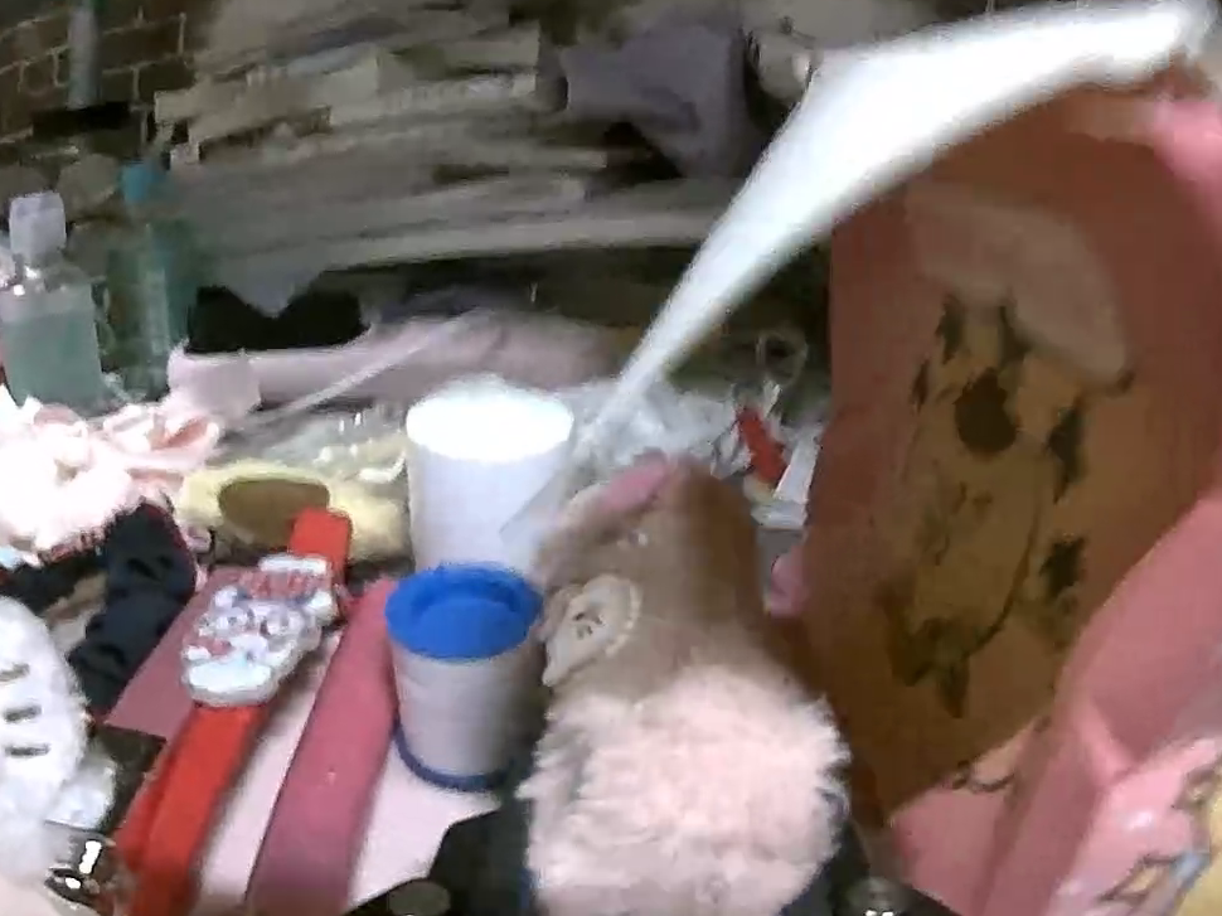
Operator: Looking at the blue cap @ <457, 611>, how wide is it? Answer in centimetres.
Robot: ~2.8 centimetres
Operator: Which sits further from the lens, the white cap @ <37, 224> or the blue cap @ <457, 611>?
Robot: the white cap
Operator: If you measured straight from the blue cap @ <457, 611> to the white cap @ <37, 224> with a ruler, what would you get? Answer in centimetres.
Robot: ~28.6 centimetres
